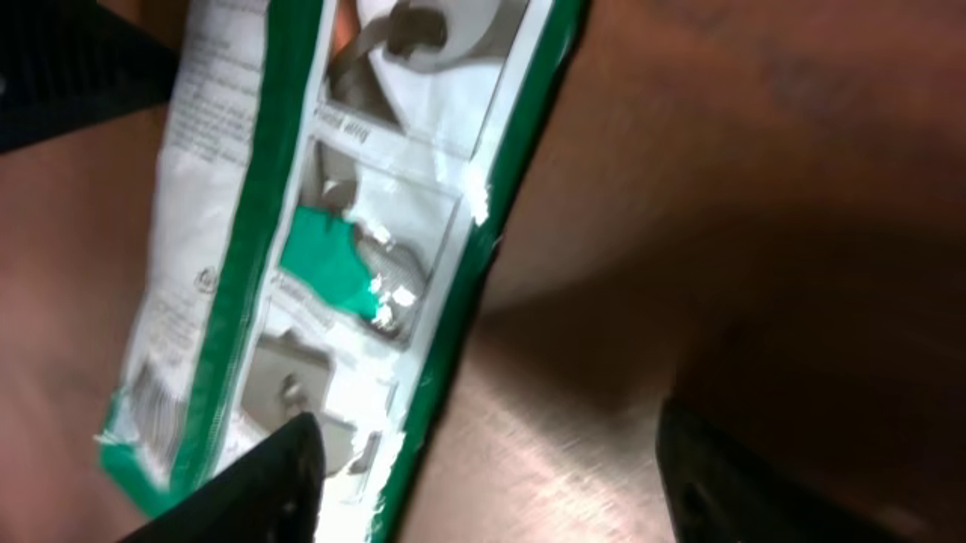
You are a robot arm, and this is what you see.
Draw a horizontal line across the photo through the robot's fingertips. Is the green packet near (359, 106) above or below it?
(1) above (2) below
(1)
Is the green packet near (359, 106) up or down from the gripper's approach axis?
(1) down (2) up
(2)
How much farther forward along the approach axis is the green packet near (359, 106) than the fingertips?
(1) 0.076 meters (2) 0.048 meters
(2)
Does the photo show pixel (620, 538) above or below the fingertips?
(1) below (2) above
(1)
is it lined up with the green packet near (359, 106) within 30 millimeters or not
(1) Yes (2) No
(2)
